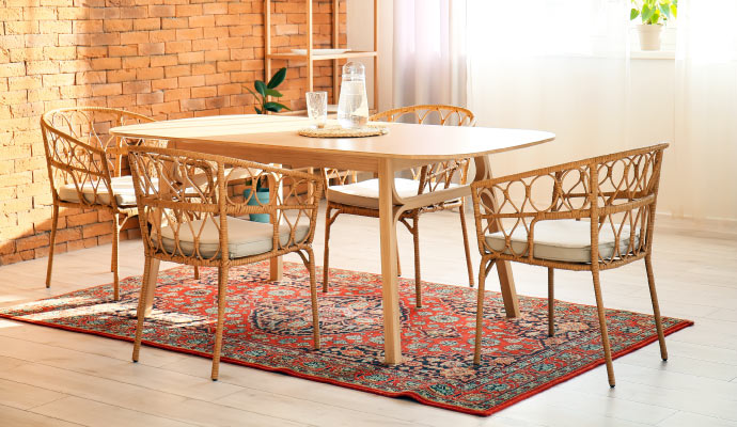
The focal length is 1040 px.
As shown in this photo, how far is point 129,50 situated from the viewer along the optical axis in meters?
5.12

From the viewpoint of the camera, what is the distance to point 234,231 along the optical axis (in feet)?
10.7

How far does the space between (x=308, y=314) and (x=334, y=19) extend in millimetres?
2976

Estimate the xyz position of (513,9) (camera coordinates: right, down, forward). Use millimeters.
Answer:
(807, -1141, 5805)

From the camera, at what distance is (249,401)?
2.95m

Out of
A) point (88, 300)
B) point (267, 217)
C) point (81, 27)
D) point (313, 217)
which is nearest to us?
point (313, 217)

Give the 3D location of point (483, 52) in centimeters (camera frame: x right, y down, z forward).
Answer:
(66, -92, 596)

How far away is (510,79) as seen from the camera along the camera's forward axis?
5902mm

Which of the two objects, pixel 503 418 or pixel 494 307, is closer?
pixel 503 418

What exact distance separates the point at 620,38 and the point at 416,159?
2.75 metres

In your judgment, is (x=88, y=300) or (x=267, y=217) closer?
(x=88, y=300)

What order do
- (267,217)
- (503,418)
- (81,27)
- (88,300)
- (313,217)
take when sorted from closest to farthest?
(503,418)
(313,217)
(88,300)
(81,27)
(267,217)

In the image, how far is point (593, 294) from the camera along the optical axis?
4105 mm

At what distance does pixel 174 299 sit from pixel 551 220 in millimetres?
1548

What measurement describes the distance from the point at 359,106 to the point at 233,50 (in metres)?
2.26

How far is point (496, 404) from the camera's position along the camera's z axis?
2891 mm

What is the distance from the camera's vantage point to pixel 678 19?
5.31m

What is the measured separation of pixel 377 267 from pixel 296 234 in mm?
1376

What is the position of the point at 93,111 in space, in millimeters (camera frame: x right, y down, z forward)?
(-1293, -479, 4891)

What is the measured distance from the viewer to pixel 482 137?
3.56m

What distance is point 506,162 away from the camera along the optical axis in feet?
19.6

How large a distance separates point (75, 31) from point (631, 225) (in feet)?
9.54
